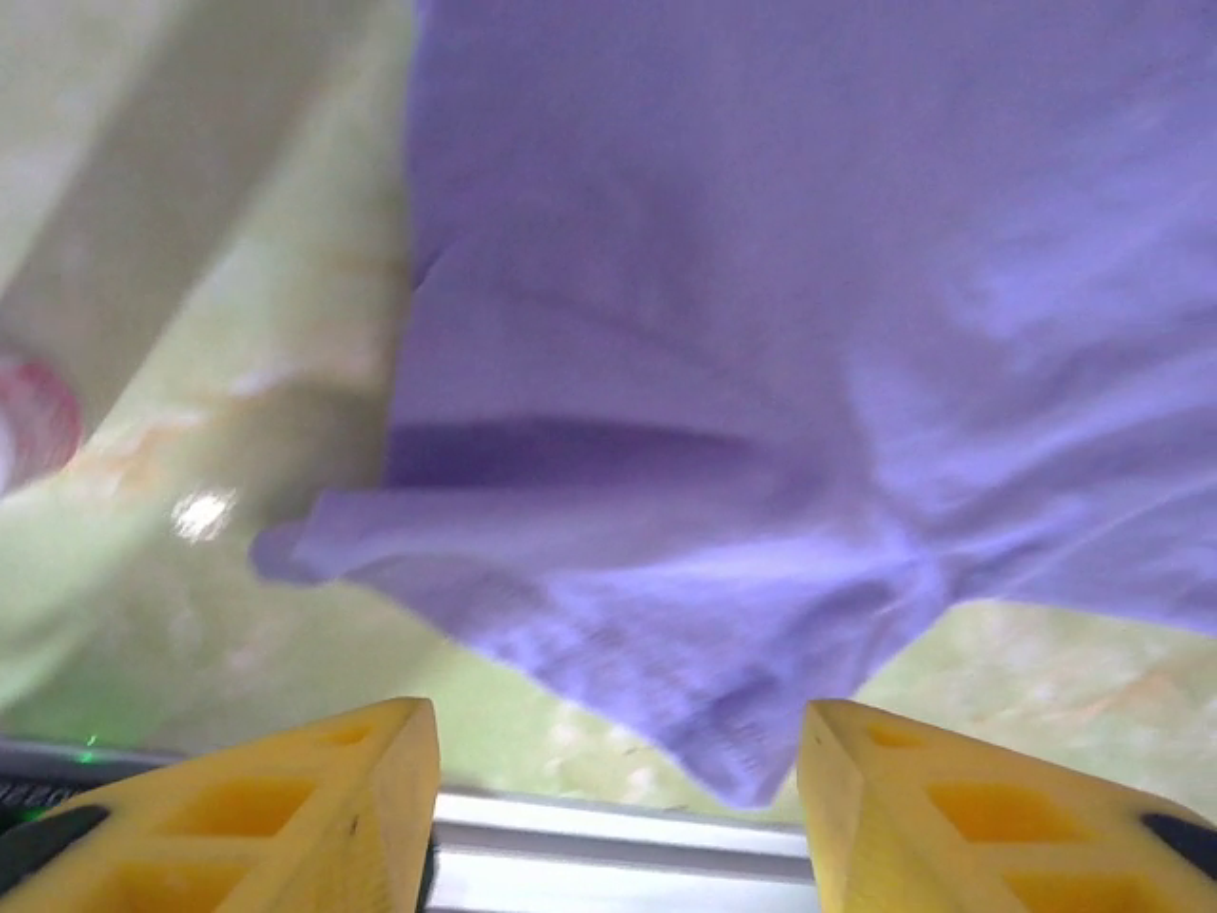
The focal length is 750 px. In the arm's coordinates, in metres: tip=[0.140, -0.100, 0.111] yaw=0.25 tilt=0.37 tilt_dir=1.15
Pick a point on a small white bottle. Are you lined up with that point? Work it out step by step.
Small white bottle: at (40, 407)
Going straight down, the gripper lands at: (526, 485)
Gap right in the picture ≈ -0.102 m
Gap up in the picture ≈ 0.026 m
Picture right, in the arm's axes = (cos(yaw), sin(yaw)) = (cos(0.25), sin(0.25)) = (0.969, 0.247)
Picture up, in the arm's axes = (-sin(yaw), cos(yaw)) = (-0.247, 0.969)
Move = gap right × picture right + gap up × picture up = -0.102 × (0.969, 0.247) + 0.026 × (-0.247, 0.969) = (-0.105, 0.000) m
Goal = tip + move = (0.140, -0.100) + (-0.105, 0.000) = (0.035, -0.100) m
Distance to move = √((-0.105)² + 0.000²) = 0.105 m
Lined up (within 0.02 m)? 0.105 ≥ 0.02, so no
